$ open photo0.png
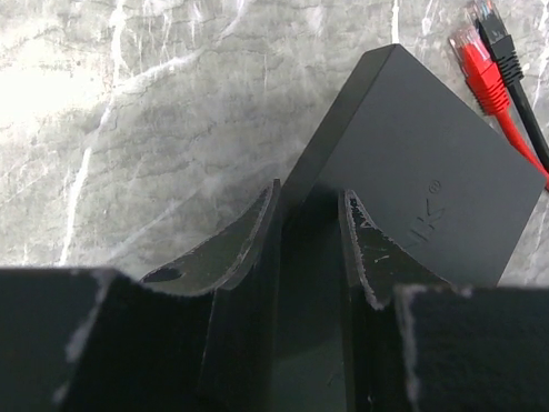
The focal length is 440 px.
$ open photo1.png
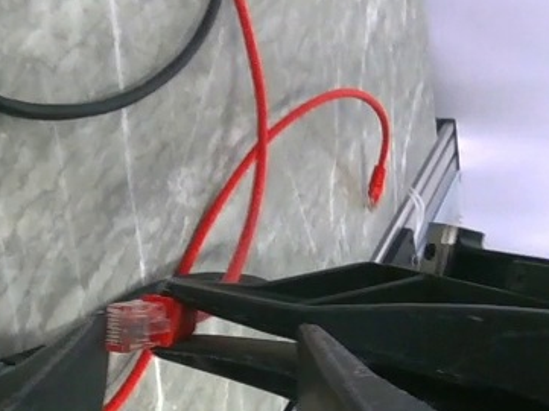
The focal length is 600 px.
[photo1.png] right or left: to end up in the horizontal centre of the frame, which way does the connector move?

right

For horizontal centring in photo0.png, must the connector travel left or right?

left

